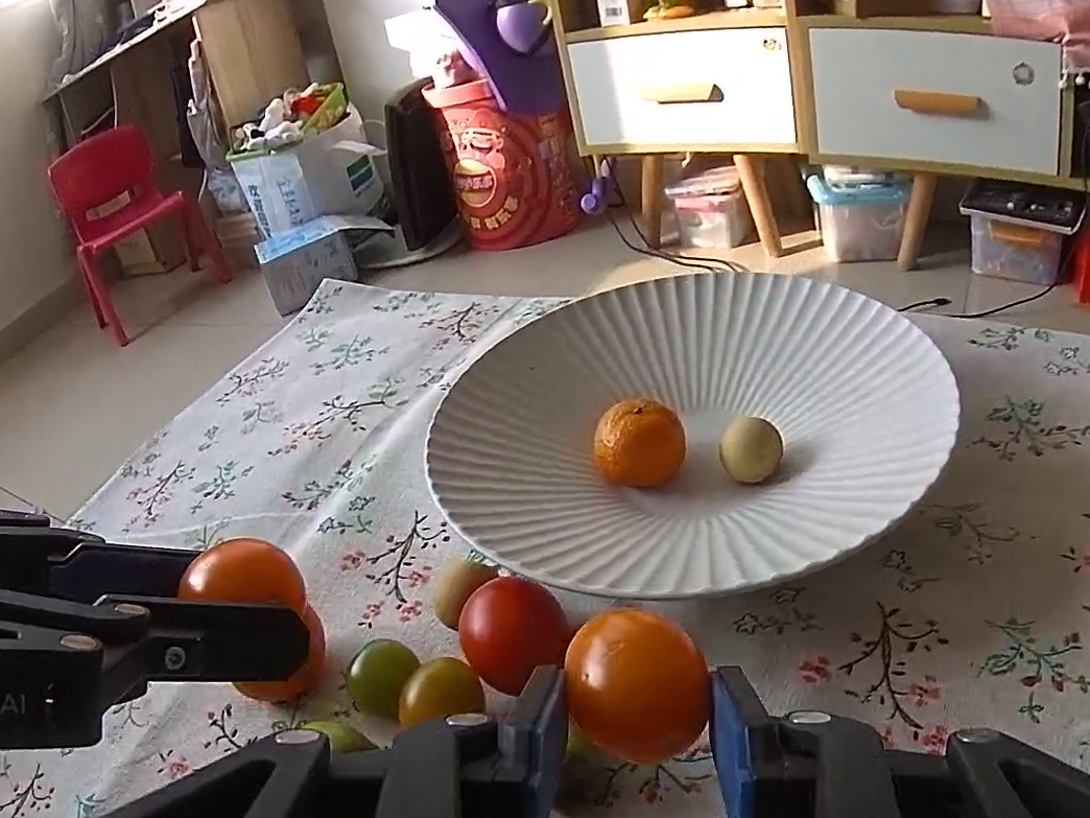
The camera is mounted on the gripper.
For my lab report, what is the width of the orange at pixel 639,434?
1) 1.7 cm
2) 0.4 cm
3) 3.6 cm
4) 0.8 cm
3
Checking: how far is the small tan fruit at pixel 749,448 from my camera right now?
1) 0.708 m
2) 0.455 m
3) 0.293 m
3
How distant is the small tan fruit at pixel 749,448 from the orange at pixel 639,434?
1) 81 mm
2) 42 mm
2
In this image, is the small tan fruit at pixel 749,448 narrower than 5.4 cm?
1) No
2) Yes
2
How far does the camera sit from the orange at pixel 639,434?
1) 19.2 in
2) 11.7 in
2
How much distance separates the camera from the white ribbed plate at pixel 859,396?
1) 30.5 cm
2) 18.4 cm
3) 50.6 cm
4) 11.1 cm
1
